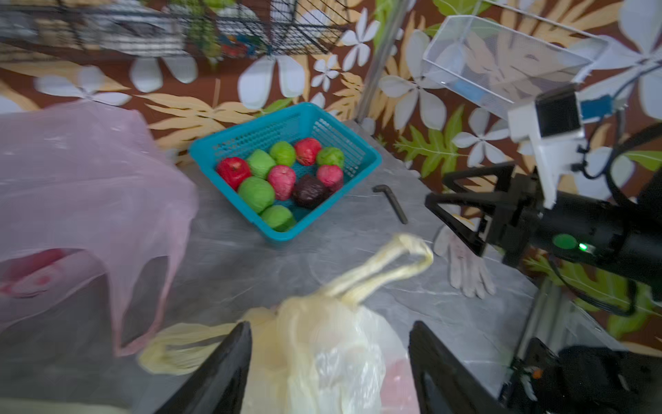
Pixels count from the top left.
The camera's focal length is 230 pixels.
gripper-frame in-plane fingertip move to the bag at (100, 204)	33 centimetres to the left / 6 centimetres down
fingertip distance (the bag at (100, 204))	40 centimetres
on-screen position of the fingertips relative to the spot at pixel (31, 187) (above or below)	below
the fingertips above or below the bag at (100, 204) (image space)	below
